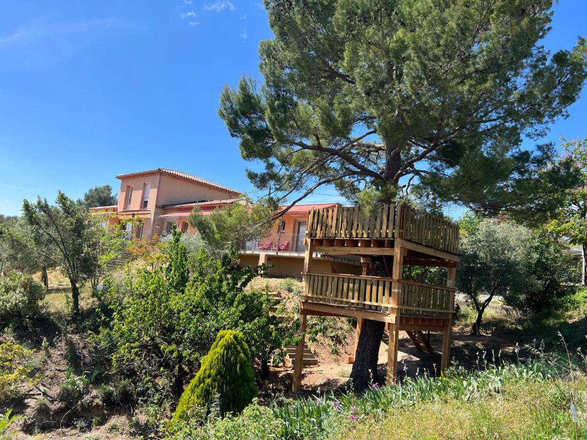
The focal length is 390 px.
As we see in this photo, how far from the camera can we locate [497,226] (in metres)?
17.0

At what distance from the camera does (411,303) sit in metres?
9.65

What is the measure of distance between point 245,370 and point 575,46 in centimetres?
1042

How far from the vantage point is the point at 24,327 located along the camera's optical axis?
13445mm

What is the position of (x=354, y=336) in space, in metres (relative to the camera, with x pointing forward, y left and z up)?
(15.81, -2.46, -4.69)

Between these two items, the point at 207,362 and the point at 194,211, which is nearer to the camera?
the point at 207,362

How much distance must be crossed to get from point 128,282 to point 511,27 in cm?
1104

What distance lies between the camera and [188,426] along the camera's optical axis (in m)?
6.11

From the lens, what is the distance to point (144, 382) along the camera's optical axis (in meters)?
10.4

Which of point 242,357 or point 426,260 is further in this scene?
point 426,260

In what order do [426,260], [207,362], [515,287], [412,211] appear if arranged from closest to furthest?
[207,362] → [412,211] → [426,260] → [515,287]

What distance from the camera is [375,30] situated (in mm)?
9203

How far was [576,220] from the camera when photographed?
11.5 meters

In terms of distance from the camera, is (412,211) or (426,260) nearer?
(412,211)

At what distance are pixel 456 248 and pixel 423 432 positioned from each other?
8198mm

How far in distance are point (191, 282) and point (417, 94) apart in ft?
23.7

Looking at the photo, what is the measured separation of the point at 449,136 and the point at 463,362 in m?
7.35

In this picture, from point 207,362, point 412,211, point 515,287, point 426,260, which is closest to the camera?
point 207,362

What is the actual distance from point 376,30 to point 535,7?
3.45m

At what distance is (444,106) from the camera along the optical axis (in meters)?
8.51

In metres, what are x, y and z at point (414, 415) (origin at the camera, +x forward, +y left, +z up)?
(4.51, -1.39, -2.25)

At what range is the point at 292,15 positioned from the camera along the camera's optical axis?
10.6 m

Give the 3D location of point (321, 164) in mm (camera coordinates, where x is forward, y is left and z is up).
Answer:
(11531, -832, 1623)
